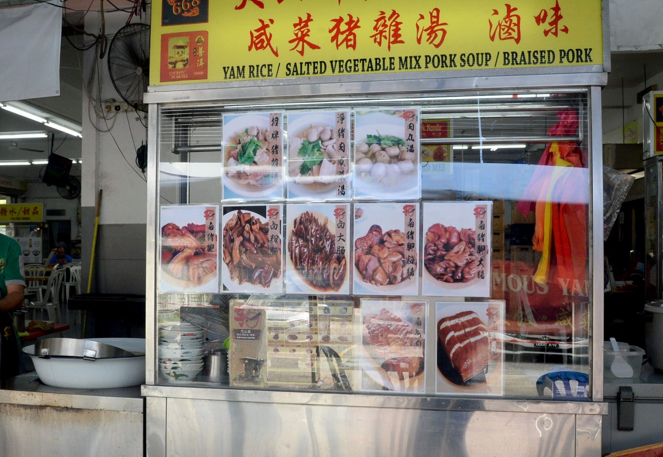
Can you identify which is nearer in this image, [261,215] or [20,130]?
[261,215]

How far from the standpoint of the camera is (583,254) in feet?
7.72

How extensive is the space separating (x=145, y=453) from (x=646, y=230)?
471 cm

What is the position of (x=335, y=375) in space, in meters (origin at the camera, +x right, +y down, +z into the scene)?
(0.01, 0.59, 2.39)

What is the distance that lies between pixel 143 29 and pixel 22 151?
10.9 metres

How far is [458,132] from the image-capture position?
2.48 metres

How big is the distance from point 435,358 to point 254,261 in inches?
32.2

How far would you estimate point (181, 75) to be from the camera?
2.49 metres

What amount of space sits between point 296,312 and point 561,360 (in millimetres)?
1047

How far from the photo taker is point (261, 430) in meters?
2.34

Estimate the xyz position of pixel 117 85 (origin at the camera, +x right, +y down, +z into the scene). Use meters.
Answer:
(-1.78, -1.18, 4.98)

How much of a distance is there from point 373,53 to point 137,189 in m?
3.82

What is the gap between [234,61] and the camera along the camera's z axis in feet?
8.06

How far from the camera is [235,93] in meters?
2.45

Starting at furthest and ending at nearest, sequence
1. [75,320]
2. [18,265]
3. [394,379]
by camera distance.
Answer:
1. [75,320]
2. [18,265]
3. [394,379]

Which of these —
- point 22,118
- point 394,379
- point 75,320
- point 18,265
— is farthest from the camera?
point 22,118

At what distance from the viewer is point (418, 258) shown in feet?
7.79

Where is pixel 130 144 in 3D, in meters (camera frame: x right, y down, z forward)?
(-1.90, -0.79, 5.64)

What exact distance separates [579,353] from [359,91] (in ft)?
4.31

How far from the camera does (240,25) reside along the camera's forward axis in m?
2.47

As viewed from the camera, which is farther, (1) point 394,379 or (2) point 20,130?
(2) point 20,130

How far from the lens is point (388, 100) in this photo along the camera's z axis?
2.44m

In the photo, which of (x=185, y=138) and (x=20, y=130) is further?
(x=20, y=130)
